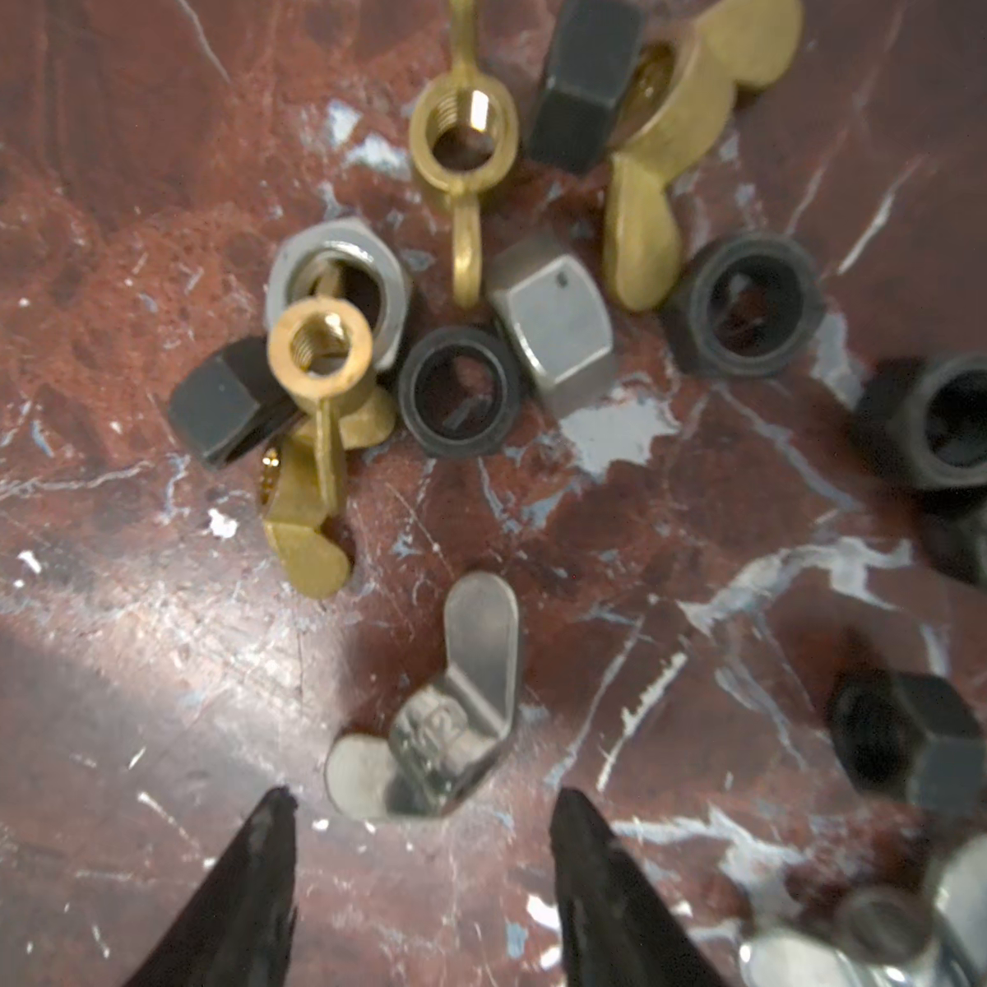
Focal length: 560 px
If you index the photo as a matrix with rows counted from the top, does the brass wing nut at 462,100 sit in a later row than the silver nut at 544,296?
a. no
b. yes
a.
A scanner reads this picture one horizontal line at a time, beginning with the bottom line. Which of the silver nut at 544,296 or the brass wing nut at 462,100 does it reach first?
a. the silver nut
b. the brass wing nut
a.
